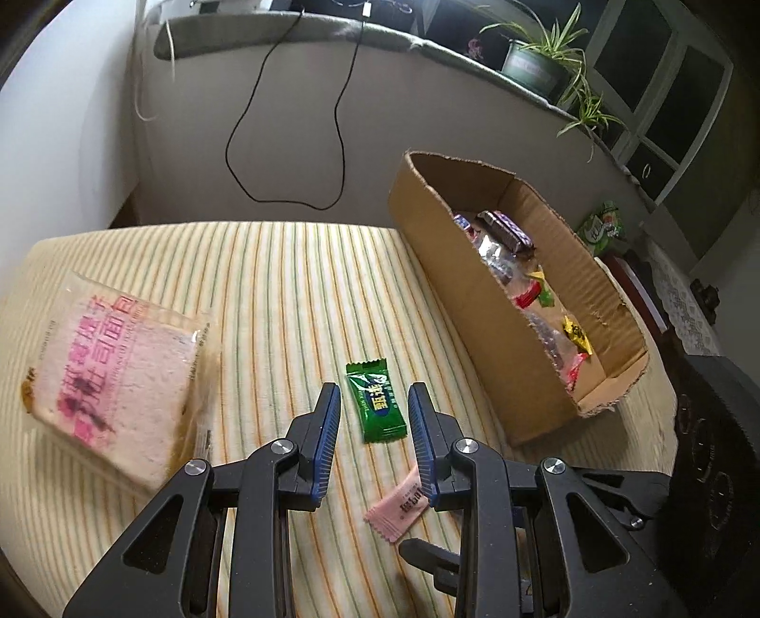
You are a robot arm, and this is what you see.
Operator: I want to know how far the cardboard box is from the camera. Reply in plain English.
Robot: 20.8 centimetres, roughly.
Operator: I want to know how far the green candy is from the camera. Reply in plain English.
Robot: 15.6 centimetres, roughly.
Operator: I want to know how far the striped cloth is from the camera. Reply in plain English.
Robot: 18.4 centimetres, roughly.
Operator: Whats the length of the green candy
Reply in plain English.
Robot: 4.8 centimetres.
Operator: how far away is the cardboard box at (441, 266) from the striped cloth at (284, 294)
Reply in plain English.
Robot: My estimate is 11.3 centimetres.
